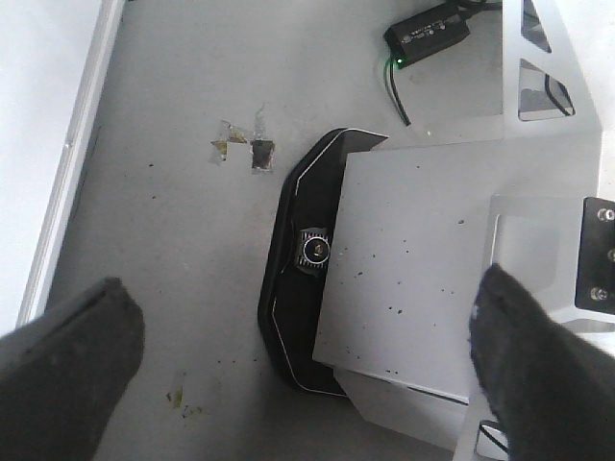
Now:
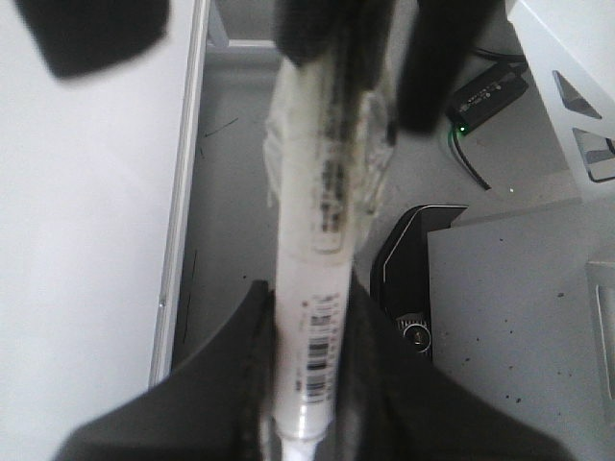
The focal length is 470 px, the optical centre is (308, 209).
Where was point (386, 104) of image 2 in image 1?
moved
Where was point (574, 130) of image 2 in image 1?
[521, 61]
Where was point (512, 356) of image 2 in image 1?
[403, 273]
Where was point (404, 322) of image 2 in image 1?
[307, 234]
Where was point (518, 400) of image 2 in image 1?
[400, 311]
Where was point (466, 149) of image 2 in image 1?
[398, 82]
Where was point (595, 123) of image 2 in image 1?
[542, 56]
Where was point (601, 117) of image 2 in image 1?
[550, 51]
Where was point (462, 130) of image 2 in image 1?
[399, 62]
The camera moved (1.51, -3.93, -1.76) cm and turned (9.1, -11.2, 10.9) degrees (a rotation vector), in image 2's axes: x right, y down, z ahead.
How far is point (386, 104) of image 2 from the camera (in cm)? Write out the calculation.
In image 1: it moved, so can't triangulate
Depth by eye ≈ 8.6 cm
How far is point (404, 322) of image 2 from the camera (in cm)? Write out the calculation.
In image 1: (307, 234)
Lens distortion: small
With the camera's turn undone = (307, 234) rotated by (-9.1, 11.2, -10.9) degrees = (413, 302)
Disparity in y = 302 - 322 = -20 px
Pixels from centre = 302 - 209 = 93 px
Depth = (focal length × move down - pixels from centre × move ahead) / disparity = (470 × (-3.93) - 93 × (-1.76)) / (-20) = (-1847.1 - (-163.68)) / (-20) = -1683.42 / (-20) = 84.2 cm
